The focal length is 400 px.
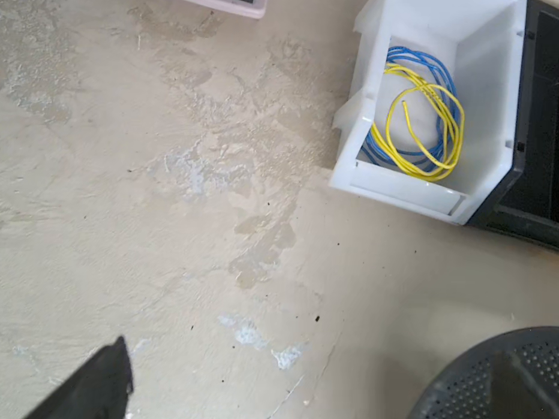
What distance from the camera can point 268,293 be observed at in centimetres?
32.8

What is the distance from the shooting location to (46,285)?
30.2cm

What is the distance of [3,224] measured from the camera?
0.978ft

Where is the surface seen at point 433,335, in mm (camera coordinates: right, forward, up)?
(131, 350, -97)

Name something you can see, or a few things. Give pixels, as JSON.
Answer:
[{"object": "cables", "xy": [419, 119]}]

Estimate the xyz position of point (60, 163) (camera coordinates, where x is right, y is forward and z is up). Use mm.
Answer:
(-158, 305, 34)

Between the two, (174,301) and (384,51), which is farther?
(174,301)

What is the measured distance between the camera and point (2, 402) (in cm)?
29.5

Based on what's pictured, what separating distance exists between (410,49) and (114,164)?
0.272 meters

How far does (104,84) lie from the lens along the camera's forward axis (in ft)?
1.025

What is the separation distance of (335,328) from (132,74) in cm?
24.7

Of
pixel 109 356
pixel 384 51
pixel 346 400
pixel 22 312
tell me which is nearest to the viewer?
pixel 109 356

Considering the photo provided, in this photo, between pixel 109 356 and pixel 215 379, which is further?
pixel 215 379

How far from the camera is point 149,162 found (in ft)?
1.037

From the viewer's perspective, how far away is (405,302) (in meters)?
0.347

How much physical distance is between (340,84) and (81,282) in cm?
24.7

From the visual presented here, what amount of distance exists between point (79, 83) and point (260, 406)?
0.865ft

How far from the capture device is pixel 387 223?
0.348 m
